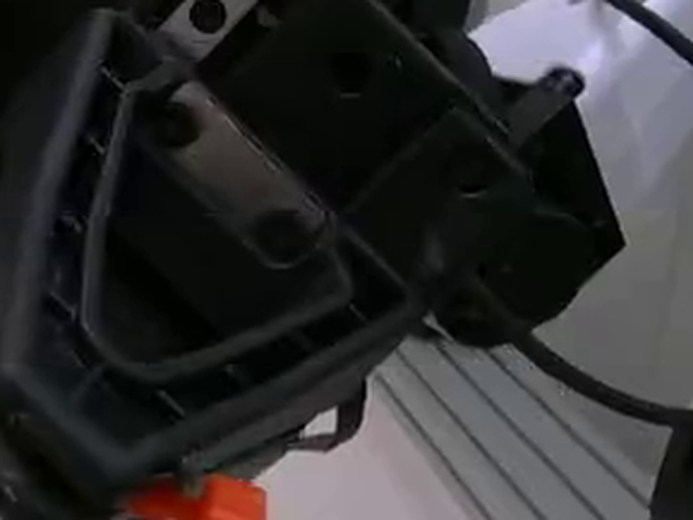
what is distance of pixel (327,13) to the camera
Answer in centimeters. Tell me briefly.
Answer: Pixel (327,13) appears at a camera distance of 15.1 centimeters.
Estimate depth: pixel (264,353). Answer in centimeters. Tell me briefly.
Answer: The camera sees pixel (264,353) at a depth of 10.6 centimeters.
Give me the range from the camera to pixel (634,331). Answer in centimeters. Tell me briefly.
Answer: Seen from the camera, pixel (634,331) lies at a depth of 117.6 centimeters.
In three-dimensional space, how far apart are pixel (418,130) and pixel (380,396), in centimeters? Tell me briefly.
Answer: The actual distance between pixel (418,130) and pixel (380,396) is close to 73.5 centimeters.
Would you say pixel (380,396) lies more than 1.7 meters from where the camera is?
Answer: no
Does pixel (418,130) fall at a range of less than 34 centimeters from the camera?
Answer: yes
